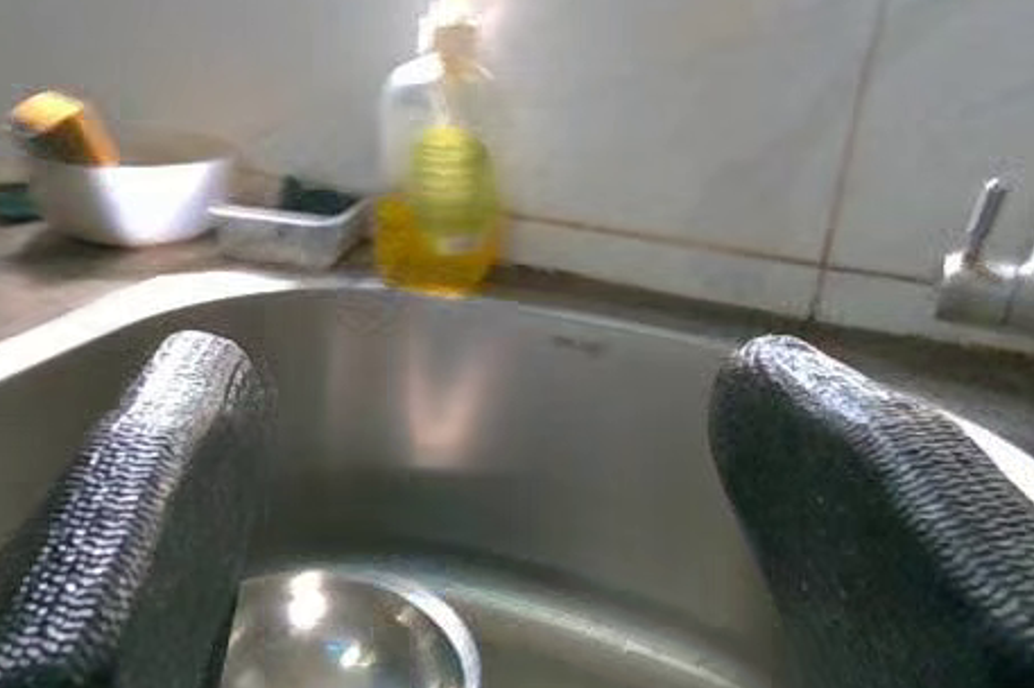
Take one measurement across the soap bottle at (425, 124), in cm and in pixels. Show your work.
True size ~ 6.7 cm
Edge pixels: (382, 123), (497, 128)
Size in pixels = sqrt((497 - 382)**2 + (128 - 123)**2) = 115 px
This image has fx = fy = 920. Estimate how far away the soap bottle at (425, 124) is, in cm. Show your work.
Depth = focal length * true size / size in pixels = 920 * 6.7 / 115 = 53.6 cm
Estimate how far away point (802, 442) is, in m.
0.08
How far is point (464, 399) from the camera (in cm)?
53.4
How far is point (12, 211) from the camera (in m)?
0.63
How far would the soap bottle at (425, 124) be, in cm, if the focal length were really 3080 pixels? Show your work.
Depth = focal length * true size / size in pixels = 3080 * 6.7 / 115 = 179.4 cm
